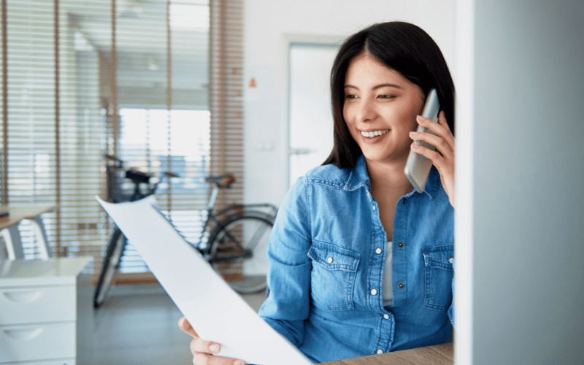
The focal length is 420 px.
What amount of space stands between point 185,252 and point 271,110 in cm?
359

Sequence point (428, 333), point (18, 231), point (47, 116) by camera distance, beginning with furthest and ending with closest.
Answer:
1. point (47, 116)
2. point (18, 231)
3. point (428, 333)

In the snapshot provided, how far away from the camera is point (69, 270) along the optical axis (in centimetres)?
175

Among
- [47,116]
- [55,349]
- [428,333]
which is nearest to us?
[428,333]

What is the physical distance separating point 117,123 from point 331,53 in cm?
210

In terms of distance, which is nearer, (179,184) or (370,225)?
(370,225)

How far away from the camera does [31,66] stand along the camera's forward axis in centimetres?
362

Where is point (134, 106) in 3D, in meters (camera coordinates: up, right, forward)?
(0.69, -1.42, 3.76)

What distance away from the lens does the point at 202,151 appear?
387 centimetres

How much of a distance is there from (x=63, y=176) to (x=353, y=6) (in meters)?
3.13

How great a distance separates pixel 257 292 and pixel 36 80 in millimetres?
2669

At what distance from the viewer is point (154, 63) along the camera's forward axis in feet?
12.3

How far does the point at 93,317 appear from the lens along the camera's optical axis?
302 cm

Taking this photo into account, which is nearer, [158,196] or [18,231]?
[18,231]

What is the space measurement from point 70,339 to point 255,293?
83.0 inches

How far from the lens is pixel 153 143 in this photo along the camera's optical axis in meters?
3.79

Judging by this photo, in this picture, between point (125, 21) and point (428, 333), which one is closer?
point (428, 333)

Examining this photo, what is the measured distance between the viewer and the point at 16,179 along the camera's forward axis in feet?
11.8

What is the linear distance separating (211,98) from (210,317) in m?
3.57

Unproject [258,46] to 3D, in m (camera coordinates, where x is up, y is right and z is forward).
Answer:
(1.27, -0.32, 3.89)

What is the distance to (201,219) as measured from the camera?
3820mm

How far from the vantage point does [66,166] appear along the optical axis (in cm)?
366

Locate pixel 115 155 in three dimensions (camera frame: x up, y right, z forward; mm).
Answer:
(245, -1579, 3730)
